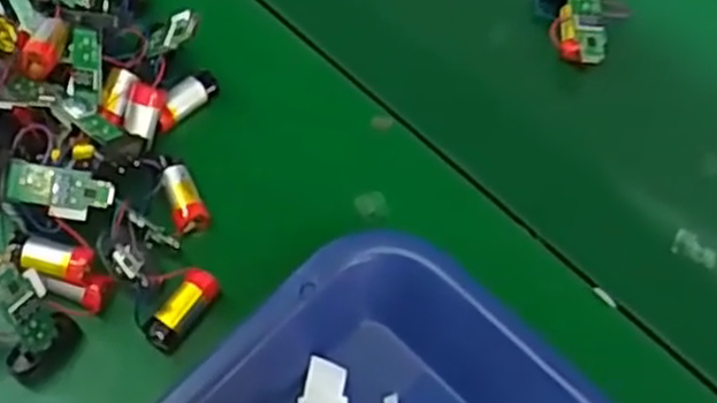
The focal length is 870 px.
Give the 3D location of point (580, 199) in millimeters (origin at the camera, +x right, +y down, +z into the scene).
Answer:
(273, -4, 1169)

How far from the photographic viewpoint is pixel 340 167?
41.4 centimetres

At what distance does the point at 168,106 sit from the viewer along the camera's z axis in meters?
0.400

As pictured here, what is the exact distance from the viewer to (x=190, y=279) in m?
0.368

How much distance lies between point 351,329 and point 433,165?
0.298 feet

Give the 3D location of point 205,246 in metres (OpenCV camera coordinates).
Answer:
(-0.071, 0.021, 0.393)

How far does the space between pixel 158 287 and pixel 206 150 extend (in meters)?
0.078

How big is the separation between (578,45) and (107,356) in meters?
0.267

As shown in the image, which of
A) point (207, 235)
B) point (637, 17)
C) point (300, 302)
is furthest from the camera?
point (637, 17)

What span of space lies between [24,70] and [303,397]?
0.186 metres

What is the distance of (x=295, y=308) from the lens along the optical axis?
0.350 m

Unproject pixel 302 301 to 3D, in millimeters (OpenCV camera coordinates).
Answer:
(-24, 40, 351)

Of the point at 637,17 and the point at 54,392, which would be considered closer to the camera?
the point at 54,392

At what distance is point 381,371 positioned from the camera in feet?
1.232

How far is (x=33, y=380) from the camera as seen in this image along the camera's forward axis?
0.352 m

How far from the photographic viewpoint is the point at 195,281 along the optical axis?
1.203 ft

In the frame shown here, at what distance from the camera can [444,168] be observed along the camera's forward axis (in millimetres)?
420

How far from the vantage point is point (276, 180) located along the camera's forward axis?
16.23 inches

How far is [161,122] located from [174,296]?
0.087 m

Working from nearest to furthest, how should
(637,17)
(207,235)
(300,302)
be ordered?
(300,302), (207,235), (637,17)

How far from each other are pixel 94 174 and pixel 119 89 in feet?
0.187

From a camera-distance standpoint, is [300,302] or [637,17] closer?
[300,302]

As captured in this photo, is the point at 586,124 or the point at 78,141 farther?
the point at 586,124
